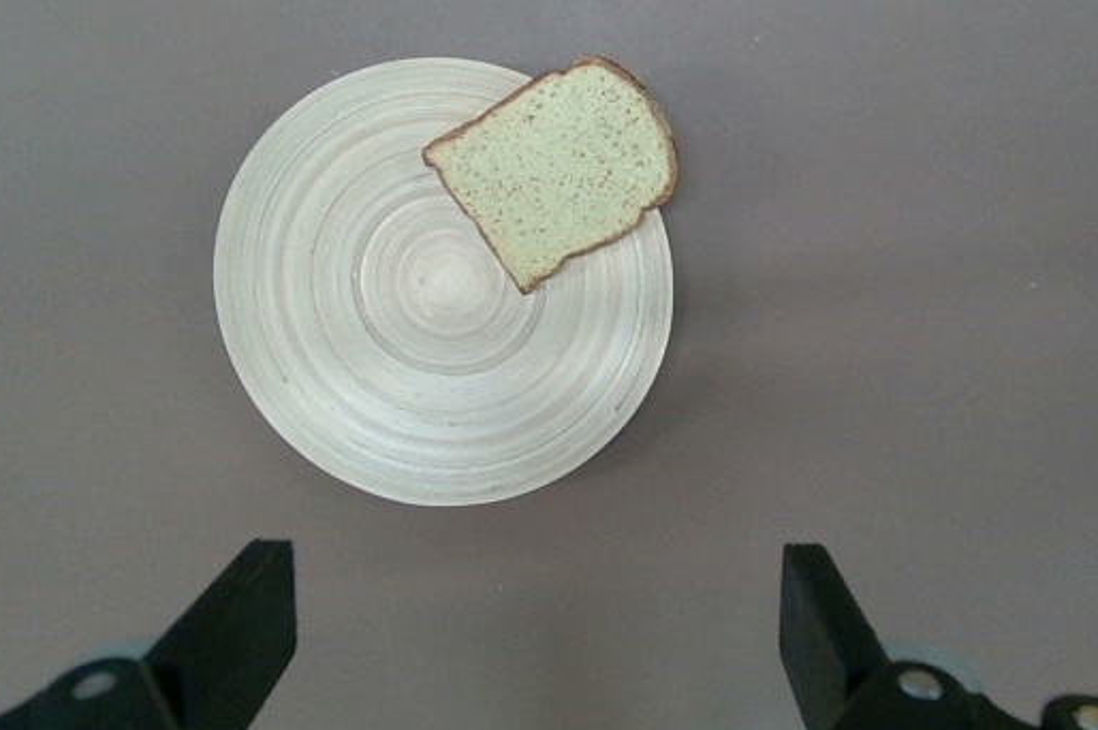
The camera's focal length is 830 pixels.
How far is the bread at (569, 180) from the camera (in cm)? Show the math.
True span ≈ 10.8 cm
Opposite edges: (516, 93), (607, 242)
Span in the image = √((607 - 516)² + (242 - 93)²) = 175 px
Depth = focal length × true span / span in the image = 830 × 10.8 / 175 = 51.2 cm
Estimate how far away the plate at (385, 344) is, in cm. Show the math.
True span ≈ 29.7 cm
Opposite edges: (276, 125), (593, 451)
Span in the image = √((593 - 276)² + (451 - 125)²) = 455 px
Depth = focal length × true span / span in the image = 830 × 29.7 / 455 = 54.2 cm
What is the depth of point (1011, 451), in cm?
59.1
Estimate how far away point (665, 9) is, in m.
0.544
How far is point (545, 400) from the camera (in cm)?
56.8
